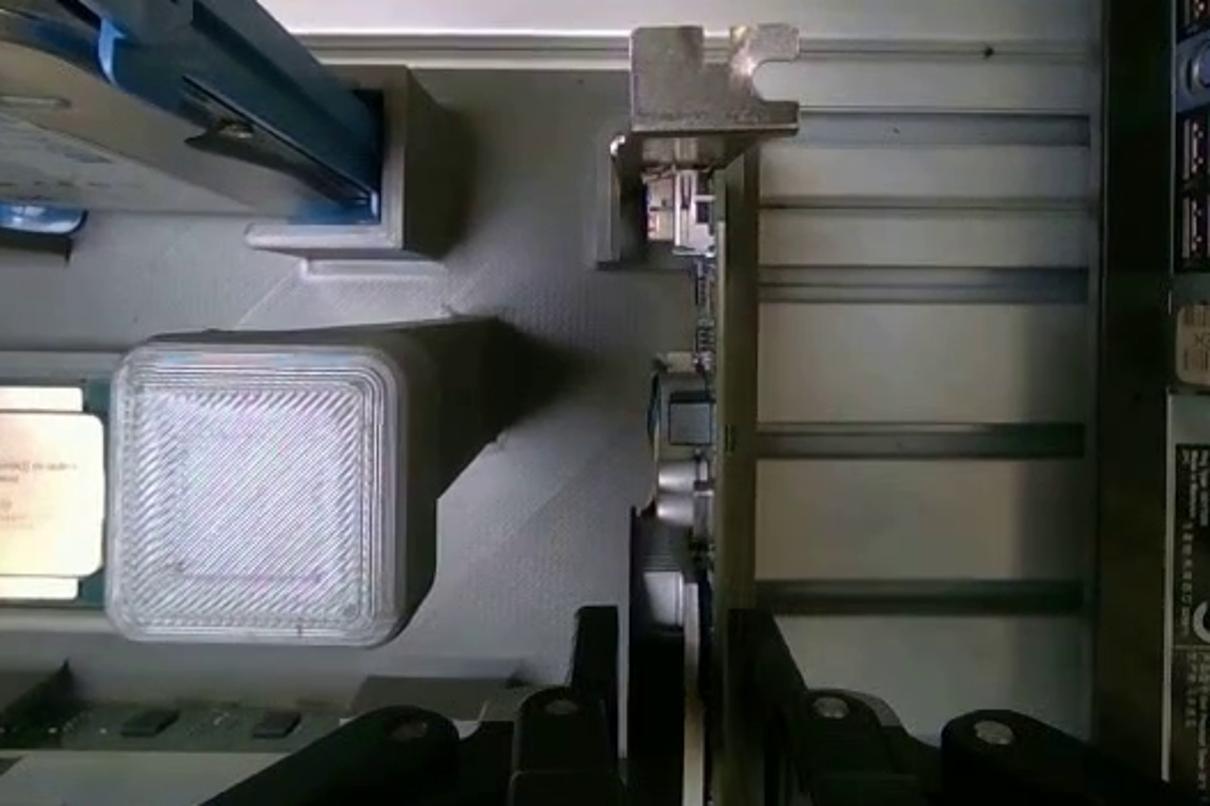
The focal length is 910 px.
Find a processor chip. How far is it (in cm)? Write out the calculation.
Pixel: (12, 478)
Edge pixels: (12, 574), (16, 411)
Apparent span = √((16 - 12)² + (574 - 411)²) = 163 px
Real span ≈ 3.8 cm
Depth = focal length · real span / apparent span = 910 · 3.8 / 163 = 21.2 cm
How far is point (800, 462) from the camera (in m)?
0.230
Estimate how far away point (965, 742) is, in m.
0.090
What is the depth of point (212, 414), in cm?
8.2
